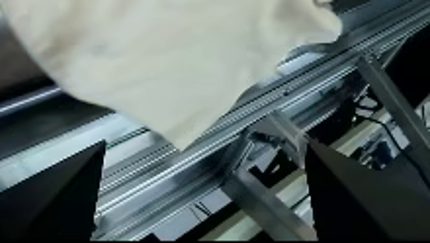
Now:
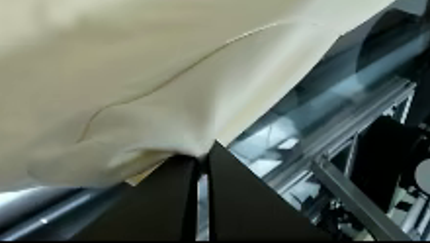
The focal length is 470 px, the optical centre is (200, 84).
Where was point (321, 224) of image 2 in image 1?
[336, 116]
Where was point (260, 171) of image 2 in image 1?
[309, 59]
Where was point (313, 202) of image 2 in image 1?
[338, 95]
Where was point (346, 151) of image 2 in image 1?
[390, 51]
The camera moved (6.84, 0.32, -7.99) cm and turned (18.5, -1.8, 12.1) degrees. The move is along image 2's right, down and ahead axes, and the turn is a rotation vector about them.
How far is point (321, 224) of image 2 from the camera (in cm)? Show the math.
Match in image 1: (336, 116)
Lens distortion: small
Corrected for the turn = (336, 116) rotated by (-18.5, 1.8, -12.1) degrees = (383, 243)
Shift in x = 383 - 321 = 62 px
Pixels from centre = 383 - 200 = 183 px
Depth = (focal length × move right - pixels from centre × move ahead) / shift = (470 × 6.84 - 183 × (-7.99)) / 62 = (3214.8 - (-1462.17)) / 62 = 4676.97 / 62 = 75.4 cm
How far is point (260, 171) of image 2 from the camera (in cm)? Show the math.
Match in image 1: (309, 59)
Lens distortion: small
Corrected for the turn = (309, 59) rotated by (-18.5, 1.8, -12.1) degrees = (336, 188)
Shift in x = 336 - 260 = 76 px
Pixels from centre = 336 - 200 = 136 px
Depth = (focal length × move right - pixels from centre × move ahead) / shift = (470 × 6.84 - 136 × (-7.99)) / 76 = (3214.8 - (-1086.64)) / 76 = 4301.44 / 76 = 56.6 cm
